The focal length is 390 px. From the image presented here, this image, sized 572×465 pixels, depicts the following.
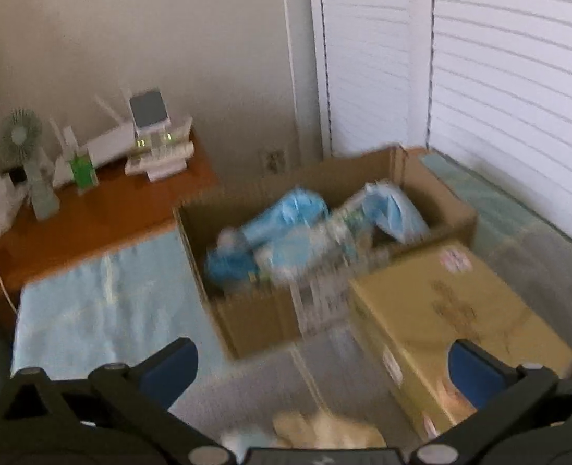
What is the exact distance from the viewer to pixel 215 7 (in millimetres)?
793

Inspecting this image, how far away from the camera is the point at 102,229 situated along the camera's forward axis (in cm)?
57.4

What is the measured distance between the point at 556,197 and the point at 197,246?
38.9cm

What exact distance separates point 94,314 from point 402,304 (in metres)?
0.288

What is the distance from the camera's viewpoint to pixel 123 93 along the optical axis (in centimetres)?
74.0

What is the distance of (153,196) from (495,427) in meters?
0.640

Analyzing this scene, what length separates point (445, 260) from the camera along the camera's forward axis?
0.840 feet

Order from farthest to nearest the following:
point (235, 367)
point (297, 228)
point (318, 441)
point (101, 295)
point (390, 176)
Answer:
1. point (390, 176)
2. point (101, 295)
3. point (297, 228)
4. point (235, 367)
5. point (318, 441)

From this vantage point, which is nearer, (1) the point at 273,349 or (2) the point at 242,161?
(1) the point at 273,349

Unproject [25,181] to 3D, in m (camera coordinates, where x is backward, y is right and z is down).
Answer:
(-0.712, -0.579, -0.118)

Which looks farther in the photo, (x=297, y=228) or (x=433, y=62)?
(x=433, y=62)

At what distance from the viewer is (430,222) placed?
13.89 inches

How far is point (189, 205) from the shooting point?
345mm

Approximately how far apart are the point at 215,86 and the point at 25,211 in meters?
0.530

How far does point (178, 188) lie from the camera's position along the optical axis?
646mm

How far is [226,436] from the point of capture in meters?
0.236

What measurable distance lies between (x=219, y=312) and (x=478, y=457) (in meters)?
0.205

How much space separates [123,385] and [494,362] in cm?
10.2

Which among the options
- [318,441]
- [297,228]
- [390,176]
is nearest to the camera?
[318,441]

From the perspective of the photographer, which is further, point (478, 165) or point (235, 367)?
point (478, 165)

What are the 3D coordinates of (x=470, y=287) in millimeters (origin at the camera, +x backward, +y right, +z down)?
(-232, 120, 35)

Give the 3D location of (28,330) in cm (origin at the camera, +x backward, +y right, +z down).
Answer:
(-33.6, -27.6, 9.8)

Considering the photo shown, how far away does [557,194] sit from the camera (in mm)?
354
